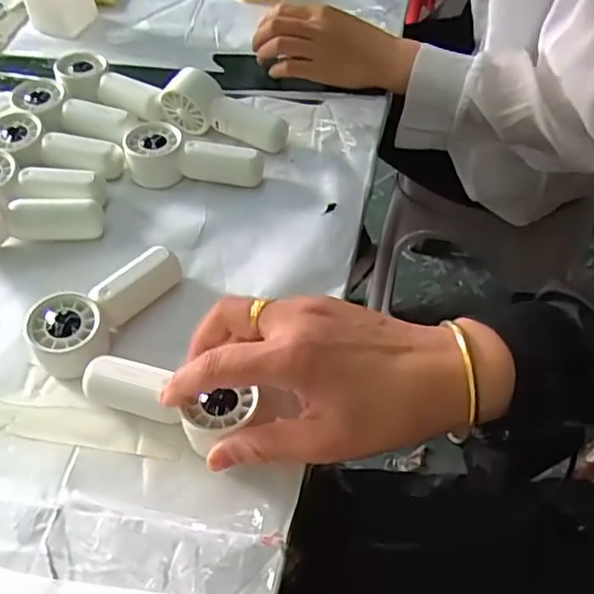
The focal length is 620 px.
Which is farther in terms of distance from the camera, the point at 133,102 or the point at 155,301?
the point at 133,102

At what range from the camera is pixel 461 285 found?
136.7 centimetres

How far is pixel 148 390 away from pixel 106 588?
104 mm

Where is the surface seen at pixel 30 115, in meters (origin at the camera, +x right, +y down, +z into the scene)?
(-0.225, -0.153, 0.527)

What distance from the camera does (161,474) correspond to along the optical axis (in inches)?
14.39

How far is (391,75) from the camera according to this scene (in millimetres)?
566

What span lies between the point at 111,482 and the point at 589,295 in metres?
0.286

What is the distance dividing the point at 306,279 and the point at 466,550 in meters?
0.214

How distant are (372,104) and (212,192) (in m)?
0.176

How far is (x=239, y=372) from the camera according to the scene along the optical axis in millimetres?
316

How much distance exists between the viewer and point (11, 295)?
0.443 m

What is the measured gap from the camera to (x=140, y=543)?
0.336 m

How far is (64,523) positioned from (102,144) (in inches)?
11.56

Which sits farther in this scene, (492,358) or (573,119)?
(573,119)

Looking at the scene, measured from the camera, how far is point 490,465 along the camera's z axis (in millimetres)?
337

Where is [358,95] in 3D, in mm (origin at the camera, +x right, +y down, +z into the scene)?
(57, -188, 580)

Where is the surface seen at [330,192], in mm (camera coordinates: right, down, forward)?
(26, -83, 492)

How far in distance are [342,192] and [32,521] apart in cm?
31.3

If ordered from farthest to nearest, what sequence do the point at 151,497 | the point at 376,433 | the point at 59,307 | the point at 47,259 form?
the point at 47,259
the point at 59,307
the point at 151,497
the point at 376,433

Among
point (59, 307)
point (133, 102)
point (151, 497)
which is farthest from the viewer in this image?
point (133, 102)

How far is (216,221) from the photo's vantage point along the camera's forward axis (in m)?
0.486

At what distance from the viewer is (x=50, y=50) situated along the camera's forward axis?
65.5cm
